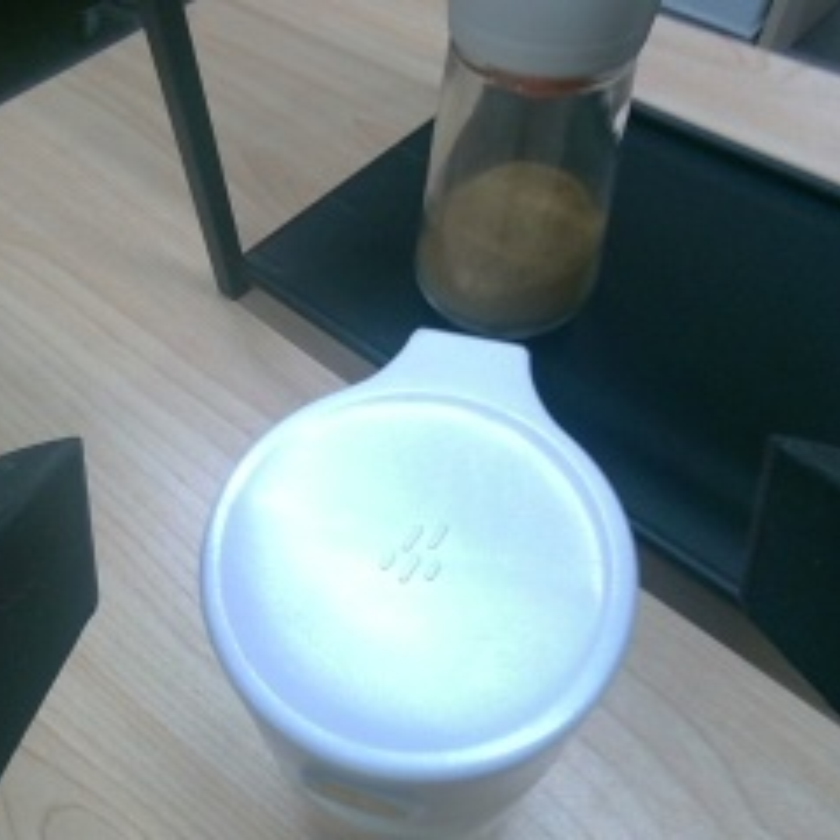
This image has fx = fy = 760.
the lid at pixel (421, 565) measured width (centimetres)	7.5
